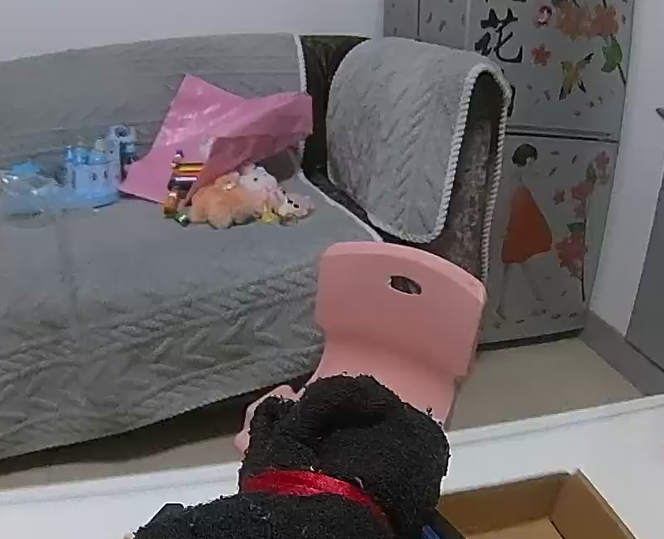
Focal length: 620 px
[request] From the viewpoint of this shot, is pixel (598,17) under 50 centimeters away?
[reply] no
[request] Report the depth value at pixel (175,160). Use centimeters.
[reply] That's 136.4 centimeters.
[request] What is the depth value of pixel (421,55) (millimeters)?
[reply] The camera is 1143 millimeters from pixel (421,55).
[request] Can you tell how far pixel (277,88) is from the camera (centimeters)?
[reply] About 150.4 centimeters from the camera.
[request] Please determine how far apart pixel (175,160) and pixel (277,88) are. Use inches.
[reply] About 12.9 inches, straight-line.
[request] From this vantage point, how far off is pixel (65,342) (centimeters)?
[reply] Its depth is about 99.9 centimeters.
